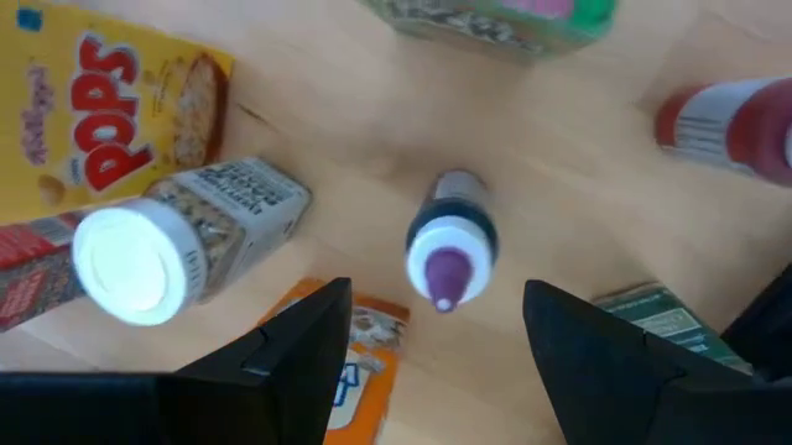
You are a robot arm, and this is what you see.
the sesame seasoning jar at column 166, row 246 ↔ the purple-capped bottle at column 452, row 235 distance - 9.5 cm
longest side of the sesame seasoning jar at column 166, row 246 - 10.9 cm
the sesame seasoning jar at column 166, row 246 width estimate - 4.9 cm
